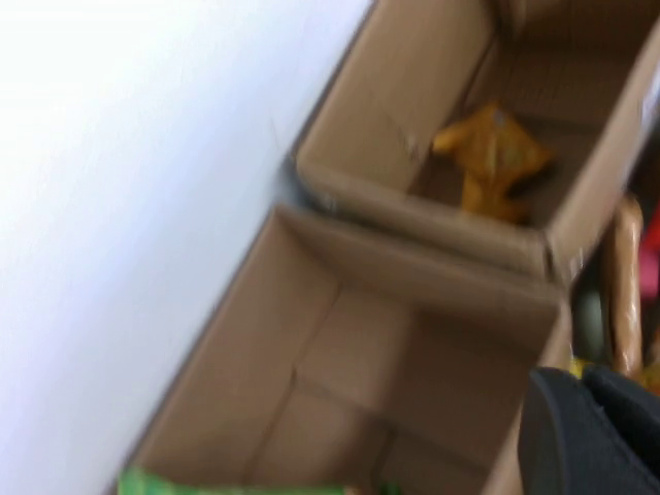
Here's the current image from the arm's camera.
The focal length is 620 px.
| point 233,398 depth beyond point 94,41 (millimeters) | 167 |
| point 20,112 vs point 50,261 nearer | point 20,112 |
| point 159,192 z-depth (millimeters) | 380 |
